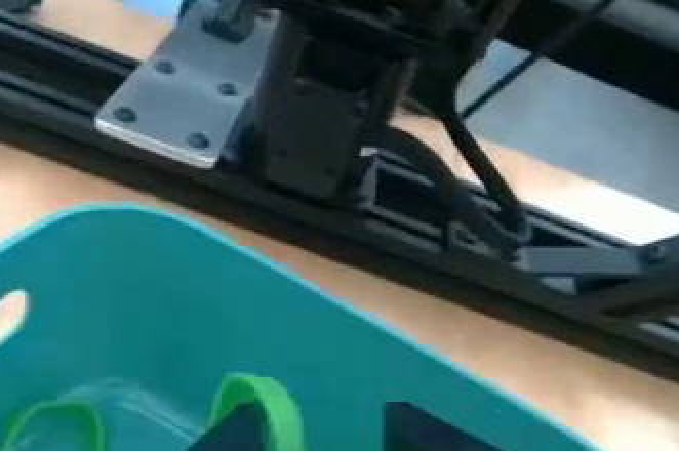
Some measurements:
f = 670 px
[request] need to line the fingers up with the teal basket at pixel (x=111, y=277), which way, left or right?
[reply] left
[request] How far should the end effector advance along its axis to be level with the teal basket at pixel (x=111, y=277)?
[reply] 6.7 centimeters
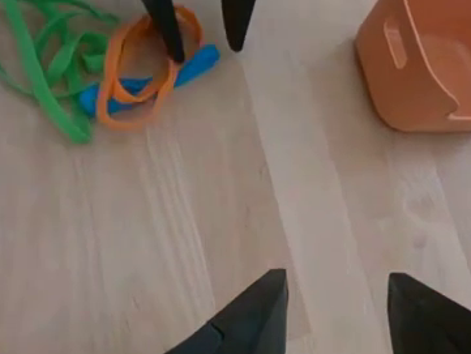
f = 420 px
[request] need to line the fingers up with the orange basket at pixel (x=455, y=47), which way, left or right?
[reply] right
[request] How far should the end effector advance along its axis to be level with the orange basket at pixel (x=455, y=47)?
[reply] 29.6 centimeters
